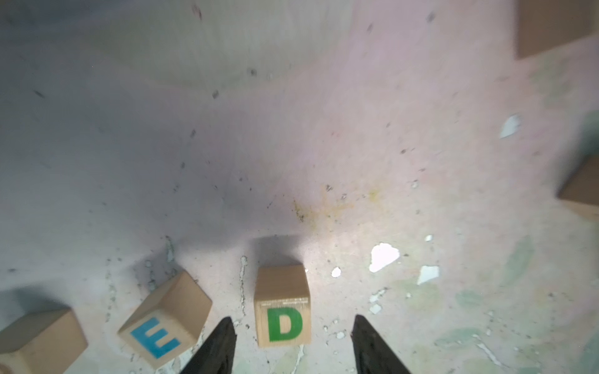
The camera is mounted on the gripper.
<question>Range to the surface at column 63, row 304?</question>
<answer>0.129 meters</answer>
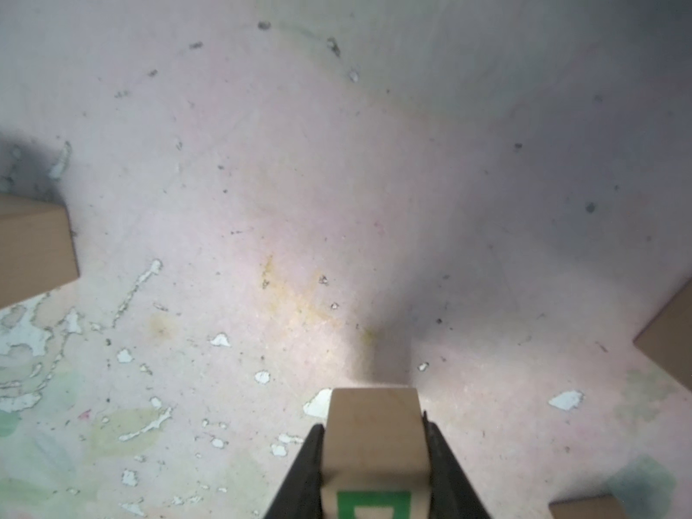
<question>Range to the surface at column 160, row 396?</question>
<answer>0.143 meters</answer>
